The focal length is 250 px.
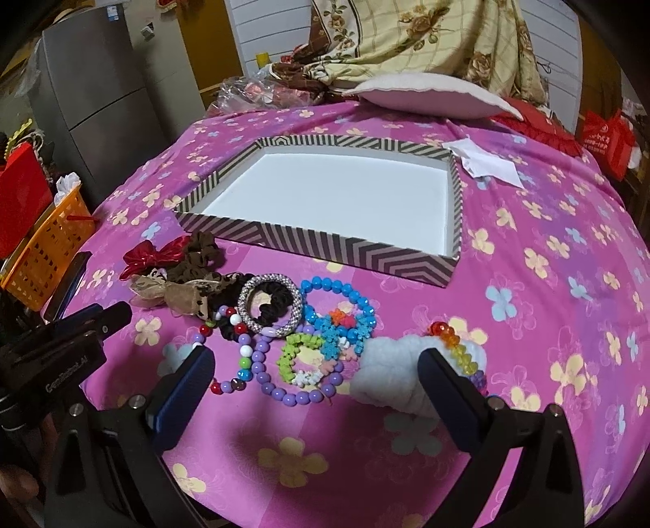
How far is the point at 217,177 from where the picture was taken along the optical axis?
33.7cm

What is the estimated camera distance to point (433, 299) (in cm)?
19.0

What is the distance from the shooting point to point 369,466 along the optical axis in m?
0.122

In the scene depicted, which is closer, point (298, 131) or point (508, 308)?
point (508, 308)

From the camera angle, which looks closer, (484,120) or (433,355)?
(433,355)

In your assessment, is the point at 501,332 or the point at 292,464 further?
the point at 501,332

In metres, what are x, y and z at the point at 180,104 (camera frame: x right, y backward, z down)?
(-0.888, -1.182, -1.161)

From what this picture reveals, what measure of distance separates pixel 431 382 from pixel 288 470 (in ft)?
0.364

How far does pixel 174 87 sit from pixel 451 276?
6.042 feet

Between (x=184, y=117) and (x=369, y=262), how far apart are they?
69.89 inches

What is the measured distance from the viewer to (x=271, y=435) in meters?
0.144

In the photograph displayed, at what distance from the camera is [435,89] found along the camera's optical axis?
1.204 feet

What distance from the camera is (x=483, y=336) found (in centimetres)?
16.1

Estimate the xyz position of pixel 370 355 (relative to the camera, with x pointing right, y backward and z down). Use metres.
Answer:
(0.035, -0.144, 0.047)

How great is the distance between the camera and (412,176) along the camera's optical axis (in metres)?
0.304

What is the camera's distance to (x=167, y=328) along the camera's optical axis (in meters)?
0.212

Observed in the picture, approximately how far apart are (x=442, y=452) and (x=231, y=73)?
1.573m
